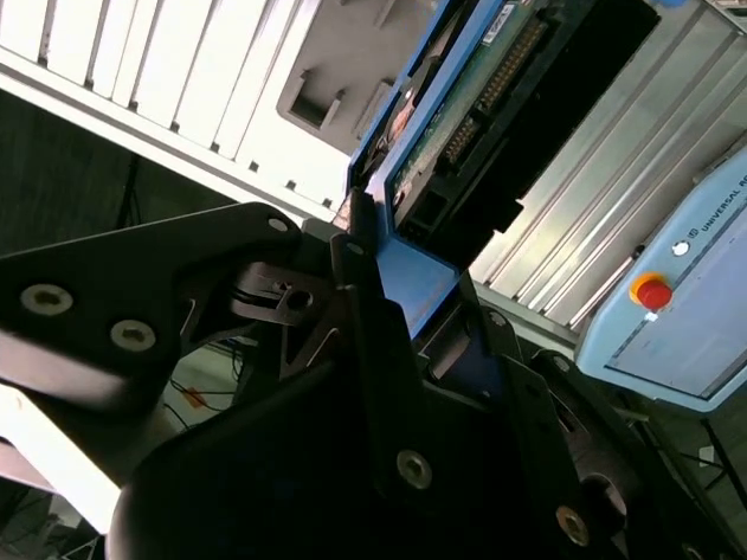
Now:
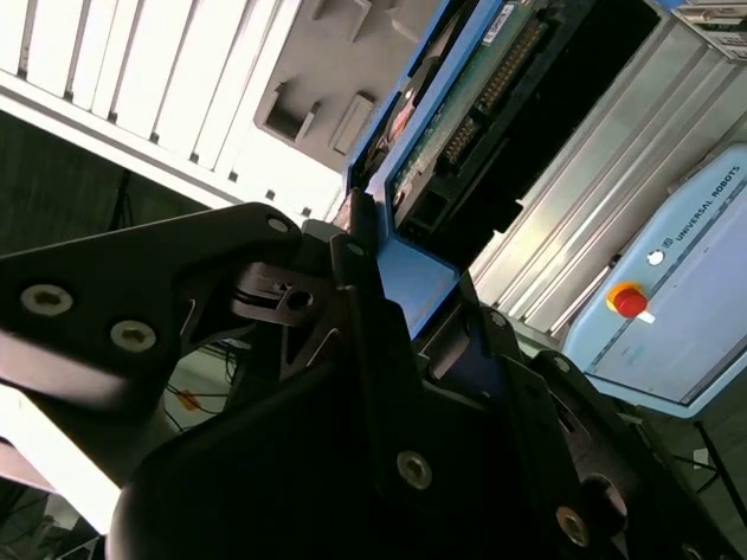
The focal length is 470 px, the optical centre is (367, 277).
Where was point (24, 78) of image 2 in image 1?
[44, 66]
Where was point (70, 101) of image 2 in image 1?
[90, 89]
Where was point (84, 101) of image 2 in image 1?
[105, 89]
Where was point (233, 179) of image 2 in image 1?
[254, 169]
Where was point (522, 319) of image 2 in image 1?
[542, 311]
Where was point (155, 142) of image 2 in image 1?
[175, 131]
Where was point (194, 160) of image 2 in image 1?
[215, 149]
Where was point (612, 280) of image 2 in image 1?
[635, 271]
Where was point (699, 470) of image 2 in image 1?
[705, 468]
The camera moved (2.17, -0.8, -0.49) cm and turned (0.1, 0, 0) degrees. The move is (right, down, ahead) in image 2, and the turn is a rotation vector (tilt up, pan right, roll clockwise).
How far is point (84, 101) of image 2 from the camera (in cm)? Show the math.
In image 1: (105, 89)
Lens distortion: small
With the camera's turn undone = (105, 89) rotated by (-0.1, 0, 0) degrees = (105, 90)
Disparity in x = 105 - 84 = 21 px
Pixels from centre = 105 - 367 = -262 px
Depth = (focal length × move right - pixels from centre × move ahead) / disparity = (470 × 2.17 - (-262) × (-0.49)) / 21 = (1019.9 - 128.38) / 21 = 891.52 / 21 = 42.5 cm
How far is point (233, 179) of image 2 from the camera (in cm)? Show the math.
In image 1: (254, 169)
Lens distortion: small
With the camera's turn undone = (254, 169) rotated by (-0.1, 0, 0) degrees = (254, 170)
Disparity in x = 254 - 233 = 21 px
Pixels from centre = 254 - 367 = -113 px
Depth = (focal length × move right - pixels from centre × move ahead) / disparity = (470 × 2.17 - (-113) × (-0.49)) / 21 = (1019.9 - 55.37) / 21 = 964.53 / 21 = 45.9 cm
